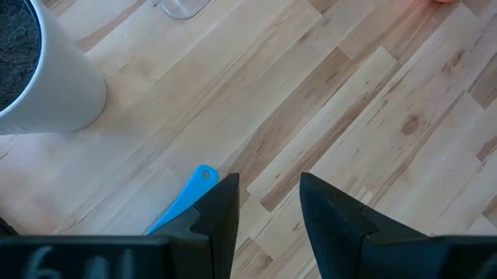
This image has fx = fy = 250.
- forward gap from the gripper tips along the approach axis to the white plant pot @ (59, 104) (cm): 12.1
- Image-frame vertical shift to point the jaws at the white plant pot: up
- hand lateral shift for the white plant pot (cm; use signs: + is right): -18.0
